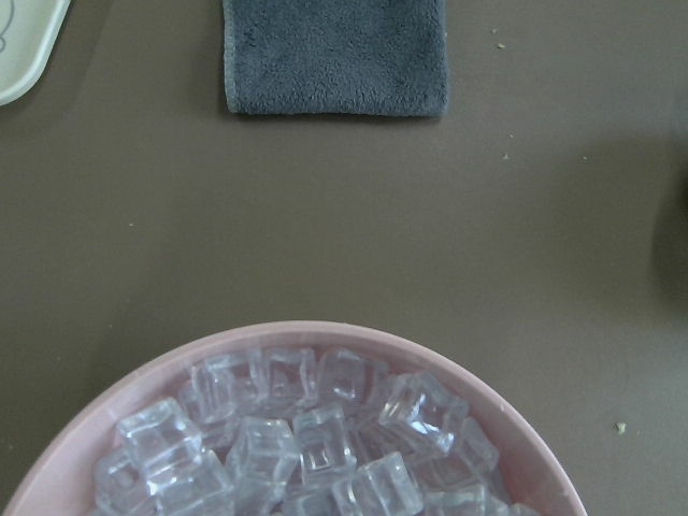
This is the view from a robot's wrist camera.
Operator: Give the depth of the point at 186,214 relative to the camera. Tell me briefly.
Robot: It's about 269 millimetres away.
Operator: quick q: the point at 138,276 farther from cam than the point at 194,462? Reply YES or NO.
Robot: YES.
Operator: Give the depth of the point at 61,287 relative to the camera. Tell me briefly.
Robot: 259 millimetres from the camera.
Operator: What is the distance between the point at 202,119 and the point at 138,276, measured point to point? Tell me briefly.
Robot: About 93 millimetres, straight-line.
